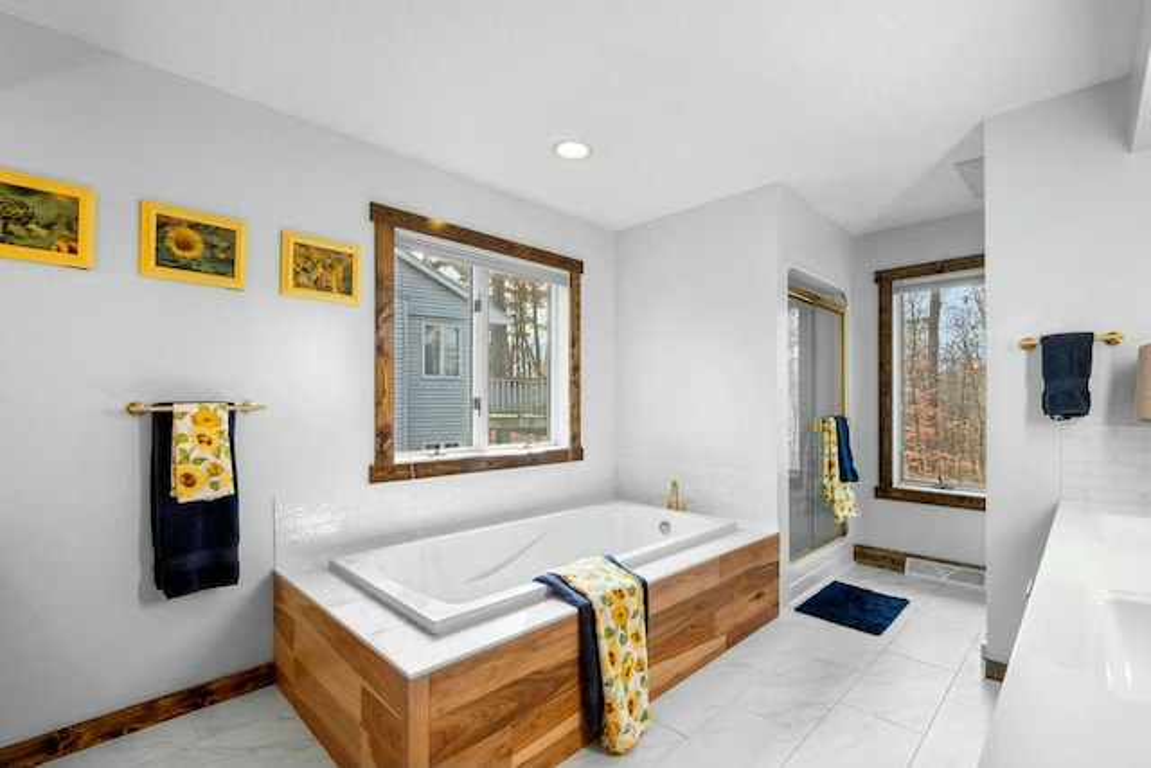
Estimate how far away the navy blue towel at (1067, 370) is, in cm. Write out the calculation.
Edges: (1067, 332), (1067, 419)
Actual size ≈ 32.9 cm
Size in pixels = 419 − 332 = 87 px
Focal length ≈ 560 px
Depth = focal length × actual size / size in pixels = 560 × 32.9 / 87 = 211.8 cm
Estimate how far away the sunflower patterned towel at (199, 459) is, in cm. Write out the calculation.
Edges: (198, 402), (202, 501)
Actual size ≈ 36.9 cm
Size in pixels = √((202 − 198)² + (501 − 402)²) = 99 px
Depth = focal length × actual size / size in pixels = 560 × 36.9 / 99 = 208.7 cm
